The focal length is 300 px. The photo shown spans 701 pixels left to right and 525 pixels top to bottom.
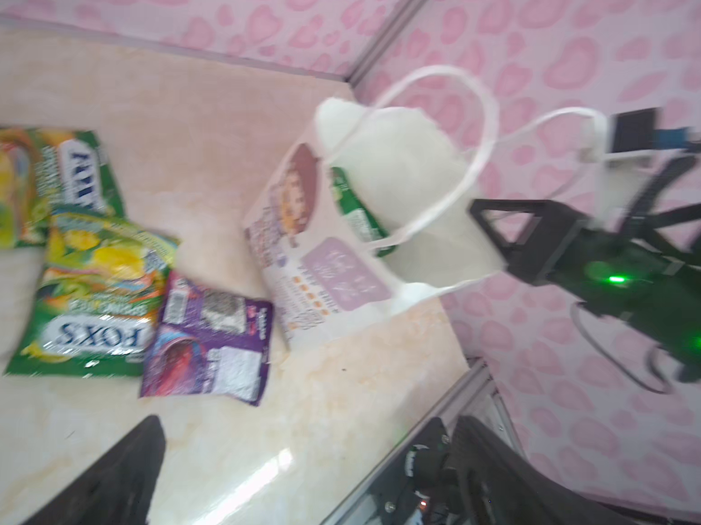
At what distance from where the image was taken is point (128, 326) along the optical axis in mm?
309

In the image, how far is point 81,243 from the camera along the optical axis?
0.291 metres

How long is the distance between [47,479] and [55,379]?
0.084 meters

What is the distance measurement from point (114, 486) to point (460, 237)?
36.4 cm

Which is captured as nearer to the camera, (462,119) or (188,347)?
(188,347)

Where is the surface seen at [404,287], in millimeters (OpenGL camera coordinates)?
(43, -20, -261)

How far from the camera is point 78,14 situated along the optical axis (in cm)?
38.2

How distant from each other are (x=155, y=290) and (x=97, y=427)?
14.3 centimetres

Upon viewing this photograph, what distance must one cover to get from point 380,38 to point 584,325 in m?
0.704

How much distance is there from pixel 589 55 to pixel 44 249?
81.3 centimetres

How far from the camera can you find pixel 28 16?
1.155ft

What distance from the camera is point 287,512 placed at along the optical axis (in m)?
0.383

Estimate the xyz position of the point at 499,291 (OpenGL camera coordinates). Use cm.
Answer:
(32.0, -6.0, -72.1)

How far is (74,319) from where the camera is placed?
0.279 meters

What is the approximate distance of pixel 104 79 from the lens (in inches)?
15.16

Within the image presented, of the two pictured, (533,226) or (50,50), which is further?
(50,50)

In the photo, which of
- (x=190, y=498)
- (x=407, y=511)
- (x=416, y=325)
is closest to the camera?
(x=190, y=498)

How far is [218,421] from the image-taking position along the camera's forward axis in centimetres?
36.1

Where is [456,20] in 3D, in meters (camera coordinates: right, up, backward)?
(0.208, 0.457, -0.645)

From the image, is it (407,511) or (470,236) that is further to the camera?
(407,511)

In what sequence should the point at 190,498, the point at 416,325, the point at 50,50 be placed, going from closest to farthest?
1. the point at 190,498
2. the point at 50,50
3. the point at 416,325

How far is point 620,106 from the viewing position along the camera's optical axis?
53.8 cm

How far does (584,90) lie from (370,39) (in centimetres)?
44.0
